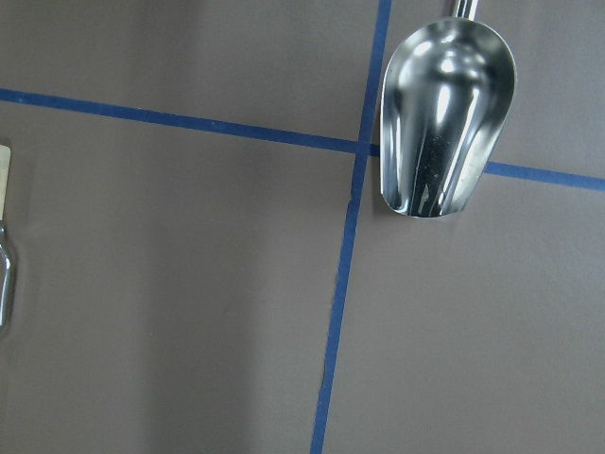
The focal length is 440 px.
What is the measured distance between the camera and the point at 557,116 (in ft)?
1.176

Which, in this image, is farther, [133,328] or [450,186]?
[133,328]

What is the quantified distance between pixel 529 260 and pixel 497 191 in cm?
6.3

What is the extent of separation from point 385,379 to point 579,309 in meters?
0.171

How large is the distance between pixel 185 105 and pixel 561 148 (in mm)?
311

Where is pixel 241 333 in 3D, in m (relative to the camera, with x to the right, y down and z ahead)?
(-0.052, 0.090, 0.364)

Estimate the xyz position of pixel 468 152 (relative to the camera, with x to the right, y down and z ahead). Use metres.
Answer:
(0.125, -0.055, 0.331)

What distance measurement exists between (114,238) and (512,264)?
1.083ft

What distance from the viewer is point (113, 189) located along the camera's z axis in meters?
0.362

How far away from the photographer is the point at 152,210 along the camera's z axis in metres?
0.362

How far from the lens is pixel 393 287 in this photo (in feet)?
1.188

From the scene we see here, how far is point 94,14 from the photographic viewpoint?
360 mm

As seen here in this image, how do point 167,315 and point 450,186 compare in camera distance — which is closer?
point 450,186

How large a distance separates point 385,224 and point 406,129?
0.258ft

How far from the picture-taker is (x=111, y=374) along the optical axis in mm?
365

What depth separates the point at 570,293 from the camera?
361 millimetres

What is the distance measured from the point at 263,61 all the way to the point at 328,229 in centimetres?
14.9

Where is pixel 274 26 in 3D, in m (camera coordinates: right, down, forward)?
(-0.024, -0.164, 0.359)

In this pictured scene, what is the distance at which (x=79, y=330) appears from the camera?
0.364 metres

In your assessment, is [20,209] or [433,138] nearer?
[433,138]

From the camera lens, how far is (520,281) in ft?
1.185
